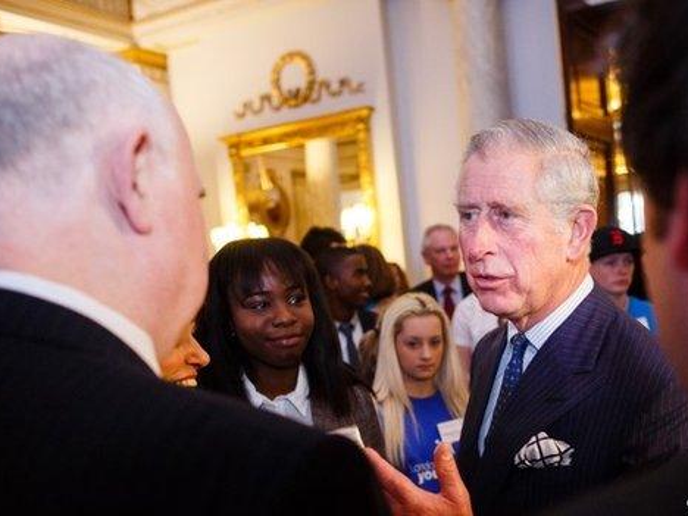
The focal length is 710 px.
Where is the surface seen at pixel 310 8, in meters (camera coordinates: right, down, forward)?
(-0.36, -2.73, 7.76)

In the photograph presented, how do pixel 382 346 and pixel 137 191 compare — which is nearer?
pixel 137 191

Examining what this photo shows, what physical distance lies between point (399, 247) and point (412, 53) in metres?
2.03

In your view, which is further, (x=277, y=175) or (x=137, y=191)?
(x=277, y=175)

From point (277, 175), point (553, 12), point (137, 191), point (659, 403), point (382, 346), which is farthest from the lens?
point (277, 175)

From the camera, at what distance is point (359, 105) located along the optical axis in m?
7.49

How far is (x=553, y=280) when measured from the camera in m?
1.70

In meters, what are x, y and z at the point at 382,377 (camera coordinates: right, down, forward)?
(0.17, 0.53, 3.16)

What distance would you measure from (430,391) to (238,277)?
3.93 ft

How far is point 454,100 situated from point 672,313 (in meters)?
6.78

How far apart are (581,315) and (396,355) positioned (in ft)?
5.35

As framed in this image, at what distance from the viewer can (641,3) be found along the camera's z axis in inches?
27.6

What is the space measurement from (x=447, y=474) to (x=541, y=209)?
2.17ft

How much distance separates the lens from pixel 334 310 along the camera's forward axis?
455 centimetres

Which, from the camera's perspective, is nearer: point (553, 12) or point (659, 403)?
point (659, 403)

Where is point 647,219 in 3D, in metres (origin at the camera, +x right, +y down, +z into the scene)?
(0.32, -0.04, 0.75)

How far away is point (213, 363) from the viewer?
7.74ft

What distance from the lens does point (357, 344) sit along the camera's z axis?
172 inches

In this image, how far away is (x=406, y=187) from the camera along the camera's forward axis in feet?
24.5

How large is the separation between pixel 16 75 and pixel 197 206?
0.79 feet

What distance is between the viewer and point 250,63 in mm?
8169

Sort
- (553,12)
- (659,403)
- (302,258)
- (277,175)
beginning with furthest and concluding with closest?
(277,175) > (553,12) > (302,258) > (659,403)

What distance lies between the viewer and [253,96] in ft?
26.8
